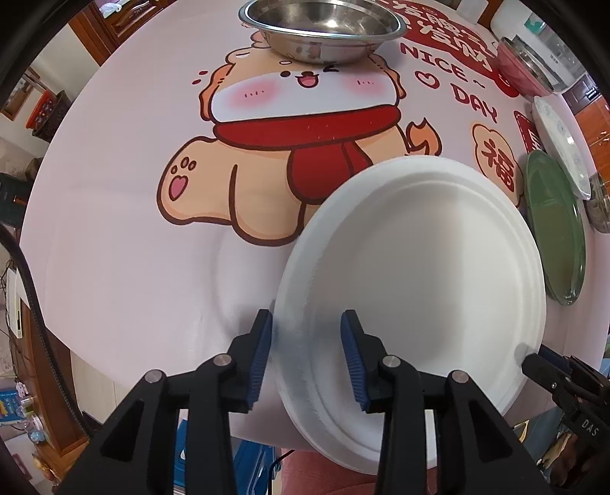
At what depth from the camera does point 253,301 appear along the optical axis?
135 millimetres

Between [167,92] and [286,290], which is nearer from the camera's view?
[286,290]

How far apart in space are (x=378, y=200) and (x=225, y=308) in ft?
0.36

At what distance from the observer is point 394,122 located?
153 millimetres

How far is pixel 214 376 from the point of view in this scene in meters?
0.07

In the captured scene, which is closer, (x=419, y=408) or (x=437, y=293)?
(x=419, y=408)

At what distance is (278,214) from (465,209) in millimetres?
133

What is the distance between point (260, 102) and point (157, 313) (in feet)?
0.57

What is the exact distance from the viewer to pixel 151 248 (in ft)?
0.45

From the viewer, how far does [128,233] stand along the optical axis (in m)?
0.14

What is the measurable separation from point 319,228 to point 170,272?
0.10 meters

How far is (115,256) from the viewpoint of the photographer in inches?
5.35

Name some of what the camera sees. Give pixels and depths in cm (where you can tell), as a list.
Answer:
- pink cartoon tablecloth (114,236): 13.7 cm
- small steel dish (600,205)
- steel bowl (322,27)
- red bowl (518,68)
- large white plate (415,274): 13.5 cm

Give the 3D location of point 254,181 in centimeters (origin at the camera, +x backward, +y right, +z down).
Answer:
(-14.4, -3.2, -4.9)

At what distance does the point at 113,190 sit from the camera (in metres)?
0.14

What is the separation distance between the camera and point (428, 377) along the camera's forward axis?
0.230ft

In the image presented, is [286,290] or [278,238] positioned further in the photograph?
[278,238]

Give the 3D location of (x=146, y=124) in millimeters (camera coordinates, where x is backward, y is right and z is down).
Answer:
(-150, -141, -120)
